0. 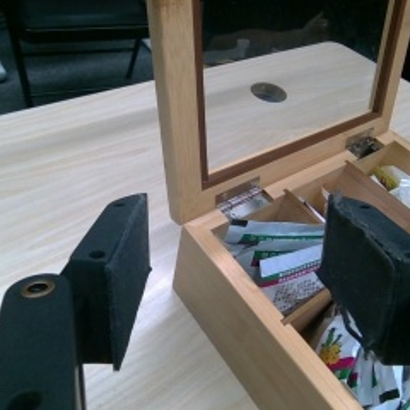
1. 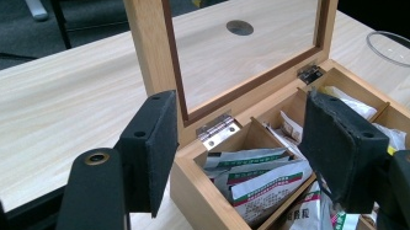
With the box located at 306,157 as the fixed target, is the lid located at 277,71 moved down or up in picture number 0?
down
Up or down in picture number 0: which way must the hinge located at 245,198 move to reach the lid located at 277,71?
up
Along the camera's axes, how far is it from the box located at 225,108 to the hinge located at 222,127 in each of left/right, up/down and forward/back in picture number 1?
left: 0.003m / down: 0.016m / back: 0.001m
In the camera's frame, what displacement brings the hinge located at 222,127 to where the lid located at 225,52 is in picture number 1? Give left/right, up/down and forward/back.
right: 0.003m / up: 0.061m / back: 0.014m
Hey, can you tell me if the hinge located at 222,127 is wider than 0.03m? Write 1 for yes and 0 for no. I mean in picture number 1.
0
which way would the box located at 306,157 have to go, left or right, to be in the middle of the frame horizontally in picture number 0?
left
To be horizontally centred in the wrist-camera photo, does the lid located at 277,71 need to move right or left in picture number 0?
left
